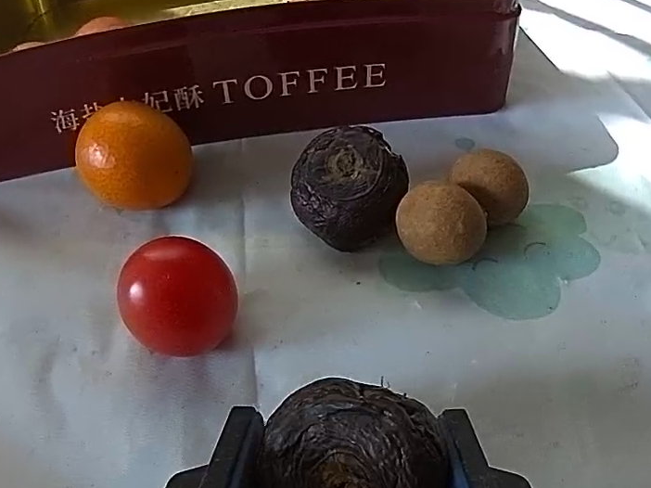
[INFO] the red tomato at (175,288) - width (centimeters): 2.9
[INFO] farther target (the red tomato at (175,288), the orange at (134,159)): orange
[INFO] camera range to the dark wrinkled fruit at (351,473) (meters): 0.097
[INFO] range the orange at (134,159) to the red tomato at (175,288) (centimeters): 5.4
